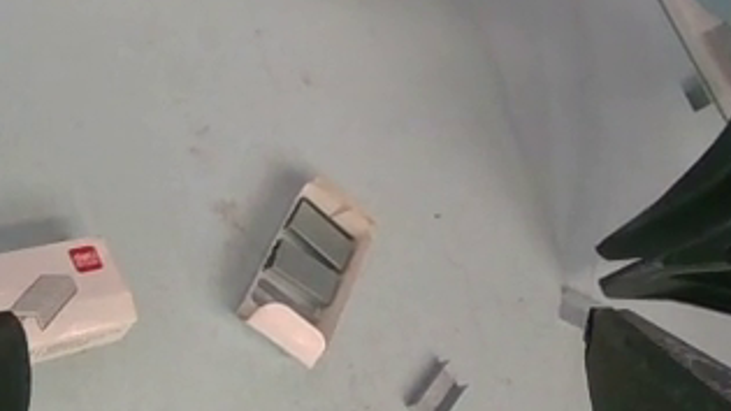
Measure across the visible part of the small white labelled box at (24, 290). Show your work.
Actual size ~ 3.1 cm
Edges: (17, 253), (37, 360)
Size in the image = sqrt((37 - 17)**2 + (360 - 253)**2) = 109 px
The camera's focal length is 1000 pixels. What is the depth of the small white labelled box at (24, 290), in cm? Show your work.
Distance = focal length * actual size / size in the image = 1000 * 3.1 / 109 = 28.4 cm
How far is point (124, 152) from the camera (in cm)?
33.0
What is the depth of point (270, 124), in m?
0.371
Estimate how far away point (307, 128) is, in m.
0.381
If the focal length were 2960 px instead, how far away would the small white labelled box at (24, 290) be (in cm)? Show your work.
Distance = focal length * actual size / size in the image = 2960 * 3.1 / 109 = 84.2 cm
